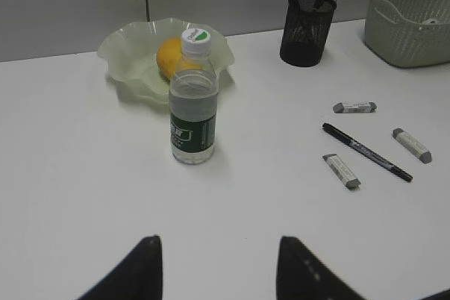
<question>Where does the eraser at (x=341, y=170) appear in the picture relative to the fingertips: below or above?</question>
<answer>above</answer>
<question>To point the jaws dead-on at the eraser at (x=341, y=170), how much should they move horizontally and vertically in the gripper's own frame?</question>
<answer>right by 0.164m, down by 0.102m</answer>
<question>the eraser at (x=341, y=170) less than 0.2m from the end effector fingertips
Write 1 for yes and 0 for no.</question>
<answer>0</answer>
